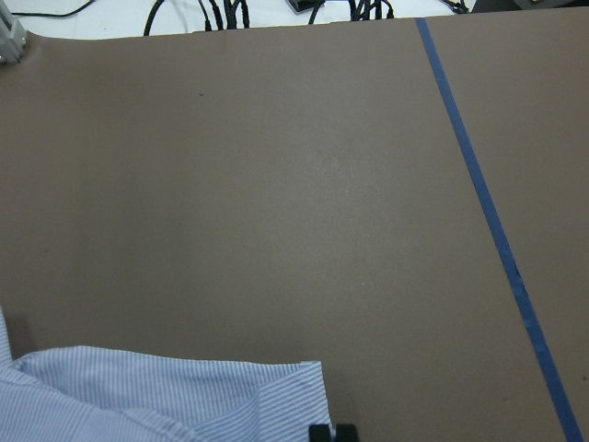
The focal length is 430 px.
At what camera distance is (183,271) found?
0.966ft

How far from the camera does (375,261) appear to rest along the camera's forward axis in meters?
0.30

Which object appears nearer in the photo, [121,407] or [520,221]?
[121,407]

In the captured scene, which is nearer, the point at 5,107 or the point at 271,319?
the point at 271,319

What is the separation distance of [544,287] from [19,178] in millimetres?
393

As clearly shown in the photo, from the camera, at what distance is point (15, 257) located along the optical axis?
0.970ft

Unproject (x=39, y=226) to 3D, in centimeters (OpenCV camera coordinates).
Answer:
(-18.5, 0.5, 30.7)

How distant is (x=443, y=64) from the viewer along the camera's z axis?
0.39 m

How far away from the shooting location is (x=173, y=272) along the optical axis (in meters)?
0.29

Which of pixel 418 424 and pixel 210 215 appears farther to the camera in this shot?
pixel 210 215

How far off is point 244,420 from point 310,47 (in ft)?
1.05

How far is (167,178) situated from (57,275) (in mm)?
102

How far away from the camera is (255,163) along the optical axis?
0.34 metres

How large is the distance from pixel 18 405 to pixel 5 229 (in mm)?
132

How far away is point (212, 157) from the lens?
0.34m

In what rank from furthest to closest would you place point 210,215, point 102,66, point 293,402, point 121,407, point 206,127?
point 102,66, point 206,127, point 210,215, point 121,407, point 293,402

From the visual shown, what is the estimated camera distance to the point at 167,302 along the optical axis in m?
0.28

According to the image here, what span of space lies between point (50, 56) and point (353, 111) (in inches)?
10.97

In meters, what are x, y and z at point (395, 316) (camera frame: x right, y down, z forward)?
(0.066, 0.064, 0.284)

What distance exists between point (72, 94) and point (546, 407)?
424 millimetres

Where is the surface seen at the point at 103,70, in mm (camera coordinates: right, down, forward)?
(-171, -133, 379)

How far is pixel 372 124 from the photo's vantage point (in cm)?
35.9

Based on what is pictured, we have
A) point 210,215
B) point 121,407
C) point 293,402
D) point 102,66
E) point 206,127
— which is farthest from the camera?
point 102,66
